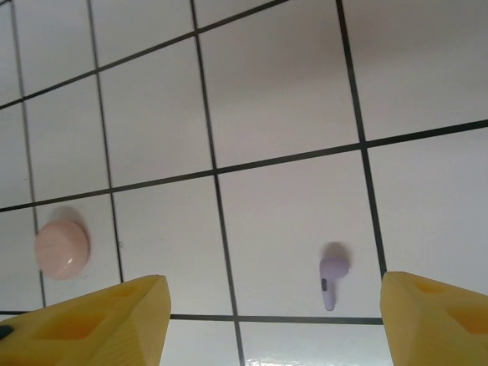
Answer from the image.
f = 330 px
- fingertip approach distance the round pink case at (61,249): 14 centimeters
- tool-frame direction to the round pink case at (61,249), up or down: Down
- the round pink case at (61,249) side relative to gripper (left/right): Left
